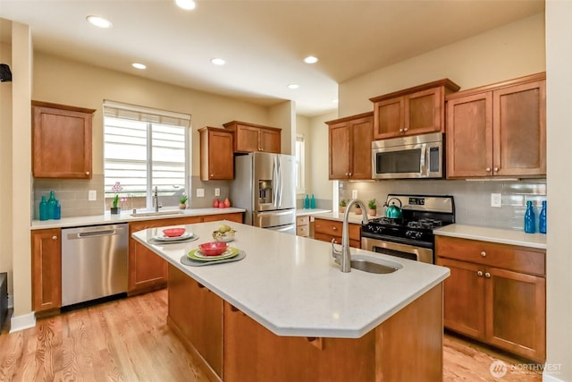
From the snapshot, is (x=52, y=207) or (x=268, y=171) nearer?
(x=52, y=207)

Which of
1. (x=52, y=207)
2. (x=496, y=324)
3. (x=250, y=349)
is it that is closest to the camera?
(x=250, y=349)

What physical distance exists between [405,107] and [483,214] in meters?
1.27

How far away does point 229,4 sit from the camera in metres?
2.23

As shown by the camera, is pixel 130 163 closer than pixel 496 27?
No

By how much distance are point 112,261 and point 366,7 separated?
3547mm

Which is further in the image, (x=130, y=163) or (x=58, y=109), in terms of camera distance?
(x=130, y=163)

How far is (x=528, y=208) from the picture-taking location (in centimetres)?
225

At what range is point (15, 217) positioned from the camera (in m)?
2.48

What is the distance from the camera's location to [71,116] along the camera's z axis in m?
3.00

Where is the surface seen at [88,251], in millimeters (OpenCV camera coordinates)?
(-2073, 639, 2879)

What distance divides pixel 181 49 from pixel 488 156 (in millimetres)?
3178

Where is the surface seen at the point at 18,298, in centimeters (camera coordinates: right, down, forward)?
(-246, 99, 252)

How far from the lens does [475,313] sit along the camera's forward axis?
85.6 inches

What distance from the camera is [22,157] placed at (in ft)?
8.22

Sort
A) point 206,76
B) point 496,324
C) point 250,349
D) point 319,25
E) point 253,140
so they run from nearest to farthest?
point 250,349
point 496,324
point 319,25
point 206,76
point 253,140

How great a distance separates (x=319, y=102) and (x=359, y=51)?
192 cm

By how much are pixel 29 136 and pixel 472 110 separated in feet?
13.2

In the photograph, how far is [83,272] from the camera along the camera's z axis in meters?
2.87

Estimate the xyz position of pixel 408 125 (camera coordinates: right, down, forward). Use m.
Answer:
(1.26, -0.67, 2.79)

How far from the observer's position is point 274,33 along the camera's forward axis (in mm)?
2668

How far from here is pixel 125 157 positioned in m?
3.78

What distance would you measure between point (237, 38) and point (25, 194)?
2.48m
